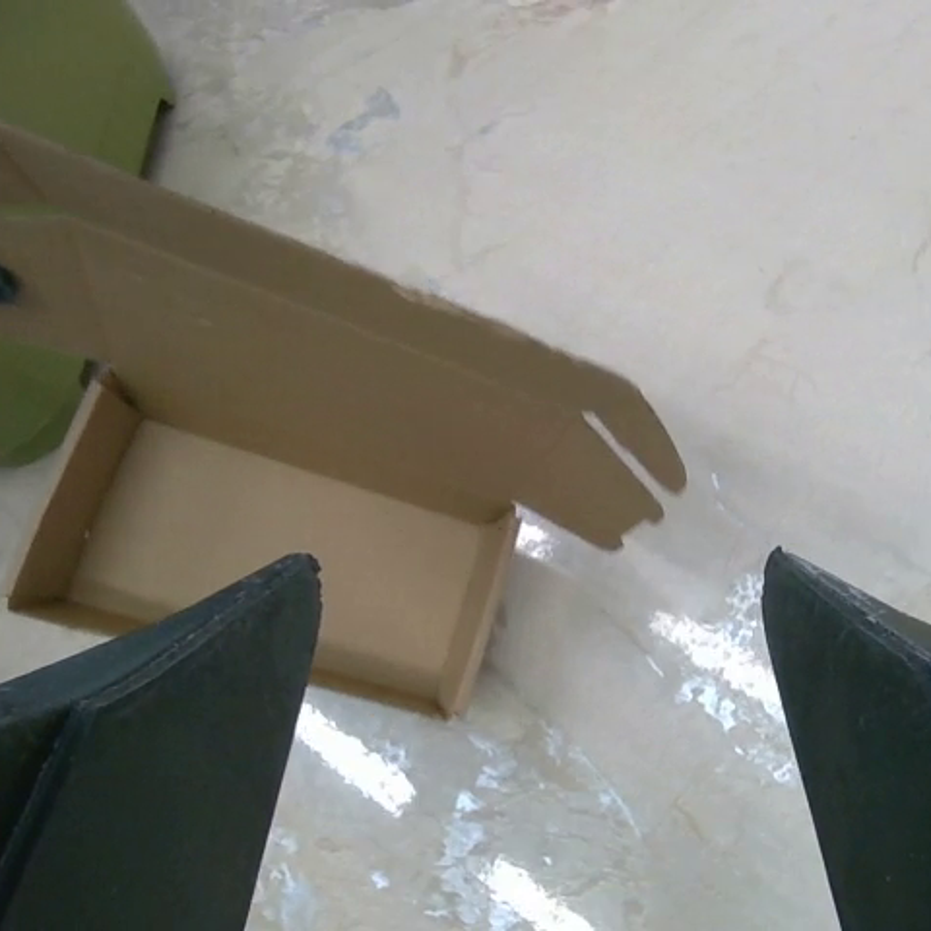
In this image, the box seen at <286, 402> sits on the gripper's left.
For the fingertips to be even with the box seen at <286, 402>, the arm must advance thirteen centimetres.
